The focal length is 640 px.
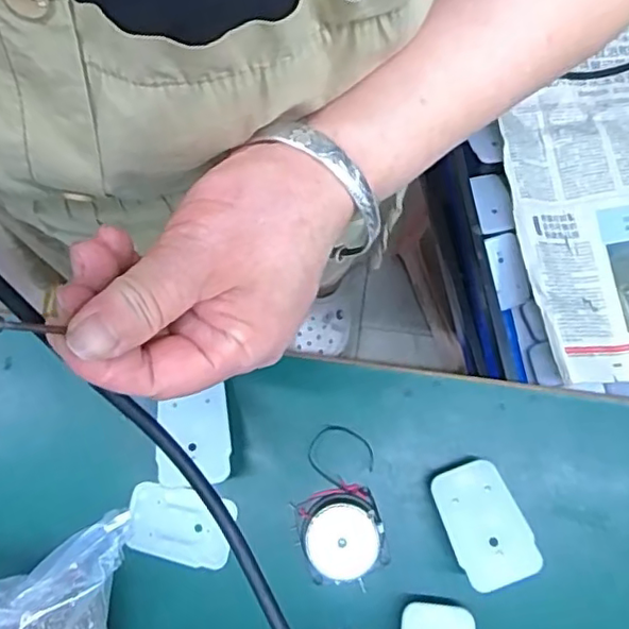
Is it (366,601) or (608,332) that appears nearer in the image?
(366,601)

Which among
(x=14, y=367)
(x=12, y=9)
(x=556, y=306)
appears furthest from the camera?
(x=556, y=306)

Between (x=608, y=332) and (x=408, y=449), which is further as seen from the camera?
(x=608, y=332)

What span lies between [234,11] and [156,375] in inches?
4.40

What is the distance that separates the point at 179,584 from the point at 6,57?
0.329 metres

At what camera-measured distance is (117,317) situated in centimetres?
19.8

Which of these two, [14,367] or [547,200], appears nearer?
[14,367]

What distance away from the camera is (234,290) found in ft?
0.683

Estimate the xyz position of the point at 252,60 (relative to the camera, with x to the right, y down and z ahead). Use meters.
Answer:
(-0.019, -0.076, 0.191)

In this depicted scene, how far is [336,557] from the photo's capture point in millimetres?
375

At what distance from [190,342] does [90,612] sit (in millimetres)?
248

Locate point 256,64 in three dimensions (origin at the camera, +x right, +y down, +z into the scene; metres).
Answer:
(-0.018, -0.076, 0.193)

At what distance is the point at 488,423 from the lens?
1.366ft

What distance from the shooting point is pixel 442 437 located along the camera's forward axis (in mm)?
419

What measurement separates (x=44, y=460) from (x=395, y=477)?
23.8cm

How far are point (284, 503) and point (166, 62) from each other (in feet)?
0.993

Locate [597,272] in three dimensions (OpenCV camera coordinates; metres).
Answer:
(0.264, -0.039, 0.596)

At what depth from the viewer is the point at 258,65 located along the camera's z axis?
194 mm

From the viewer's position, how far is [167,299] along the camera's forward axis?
20.3 cm

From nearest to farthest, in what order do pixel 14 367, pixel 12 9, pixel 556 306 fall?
pixel 12 9 → pixel 14 367 → pixel 556 306

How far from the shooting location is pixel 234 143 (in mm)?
231

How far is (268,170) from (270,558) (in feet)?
0.922

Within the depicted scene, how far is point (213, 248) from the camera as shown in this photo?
202mm
